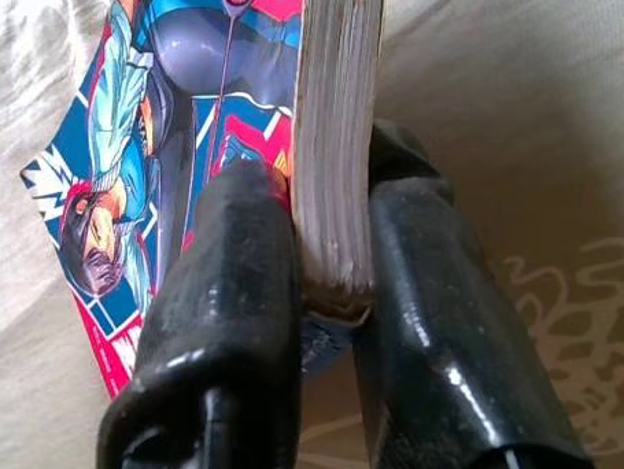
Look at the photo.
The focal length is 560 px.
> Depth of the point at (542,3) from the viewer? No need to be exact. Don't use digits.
Fourteen centimetres.
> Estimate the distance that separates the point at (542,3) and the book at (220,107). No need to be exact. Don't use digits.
Eight centimetres.
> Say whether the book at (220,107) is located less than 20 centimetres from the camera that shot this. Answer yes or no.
Yes.
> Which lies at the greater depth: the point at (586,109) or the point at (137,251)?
The point at (137,251).
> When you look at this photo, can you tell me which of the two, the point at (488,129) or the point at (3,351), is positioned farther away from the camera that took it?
The point at (3,351).
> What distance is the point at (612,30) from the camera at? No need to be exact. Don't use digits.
Thirteen centimetres.
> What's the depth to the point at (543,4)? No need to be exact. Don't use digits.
Fourteen centimetres.
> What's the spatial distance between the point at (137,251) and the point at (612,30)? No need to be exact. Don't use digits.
Seventeen centimetres.
